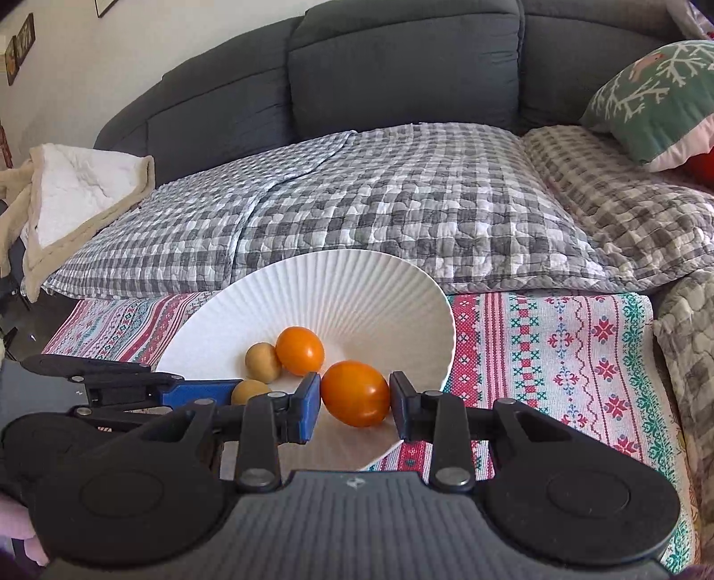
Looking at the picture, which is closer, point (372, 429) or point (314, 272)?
point (372, 429)

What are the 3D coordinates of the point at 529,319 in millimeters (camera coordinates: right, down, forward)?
(112, 11, 191)

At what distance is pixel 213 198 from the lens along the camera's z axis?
458mm

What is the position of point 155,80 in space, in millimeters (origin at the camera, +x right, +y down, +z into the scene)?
(-813, -905, 943)

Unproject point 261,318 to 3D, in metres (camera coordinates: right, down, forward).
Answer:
(-0.076, 0.013, 0.266)

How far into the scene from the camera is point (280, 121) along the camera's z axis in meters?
0.77

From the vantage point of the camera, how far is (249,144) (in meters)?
0.79

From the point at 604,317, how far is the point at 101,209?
1290mm

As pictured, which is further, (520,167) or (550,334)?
(520,167)

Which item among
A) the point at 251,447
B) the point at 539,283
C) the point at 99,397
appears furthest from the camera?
the point at 539,283

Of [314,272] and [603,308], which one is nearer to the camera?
[603,308]

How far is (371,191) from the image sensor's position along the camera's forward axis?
32.7cm

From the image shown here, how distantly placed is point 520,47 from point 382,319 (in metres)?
0.69

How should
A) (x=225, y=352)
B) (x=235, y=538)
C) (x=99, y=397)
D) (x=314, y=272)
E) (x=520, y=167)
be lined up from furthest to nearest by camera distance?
(x=520, y=167) > (x=314, y=272) > (x=225, y=352) > (x=99, y=397) > (x=235, y=538)

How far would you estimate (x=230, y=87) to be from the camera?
0.76 metres

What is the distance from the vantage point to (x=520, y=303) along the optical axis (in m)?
0.20

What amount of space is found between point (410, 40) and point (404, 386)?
733mm

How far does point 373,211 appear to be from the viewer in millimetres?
299

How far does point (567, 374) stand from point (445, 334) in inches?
3.40

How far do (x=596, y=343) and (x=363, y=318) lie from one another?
0.17 m

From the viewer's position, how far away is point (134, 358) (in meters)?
0.29

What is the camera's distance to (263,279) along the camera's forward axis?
0.28 m

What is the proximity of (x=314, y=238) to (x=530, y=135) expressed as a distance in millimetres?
523
